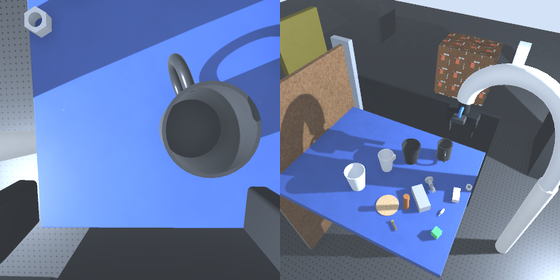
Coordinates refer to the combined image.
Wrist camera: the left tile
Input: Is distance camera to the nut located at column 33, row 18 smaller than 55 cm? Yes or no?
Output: yes
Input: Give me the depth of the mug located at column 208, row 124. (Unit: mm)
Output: about 245 mm
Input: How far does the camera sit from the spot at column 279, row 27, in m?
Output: about 0.237 m
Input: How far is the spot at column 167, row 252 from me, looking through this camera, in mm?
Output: about 395 mm
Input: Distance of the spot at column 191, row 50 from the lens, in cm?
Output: about 24.5 cm
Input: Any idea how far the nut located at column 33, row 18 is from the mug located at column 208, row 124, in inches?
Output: about 9.4 in
